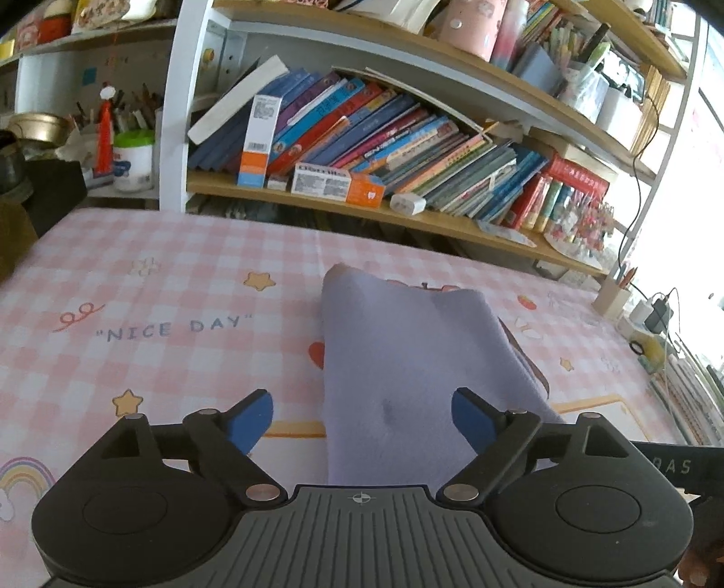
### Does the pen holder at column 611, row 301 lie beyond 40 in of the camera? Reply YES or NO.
NO.

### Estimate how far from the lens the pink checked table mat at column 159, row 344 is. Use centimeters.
Around 25.3 cm.

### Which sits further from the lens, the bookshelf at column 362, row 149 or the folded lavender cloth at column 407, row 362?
The bookshelf.

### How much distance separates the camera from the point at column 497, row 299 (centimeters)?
Around 47.8 cm.

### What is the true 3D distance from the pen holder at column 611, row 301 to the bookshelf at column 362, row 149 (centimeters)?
Around 55.7 cm.

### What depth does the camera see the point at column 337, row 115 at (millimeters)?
Around 473 mm.

